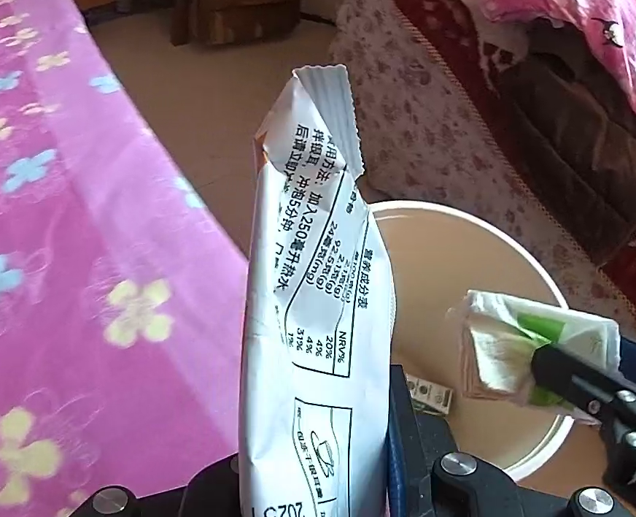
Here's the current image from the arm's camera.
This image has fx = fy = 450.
What's nearer the camera in this picture, point (9,474) or the flat white foil sachet at (316,350)?
the flat white foil sachet at (316,350)
Estimate the distance between the camera and point (2,455).
14.9 cm
How far apart, point to point, are point (168,344) and the flat white foil sachet at (316,350)?
14.4 cm
Compute the depth difference, point (168,344) minus point (266,368).
13.4 cm
Depth order question: does point (587,98) come after point (503,504) going away from the camera? Return a boolean.
true
Is point (55,350) out past 9 cm from the camera? Return a boolean.
true
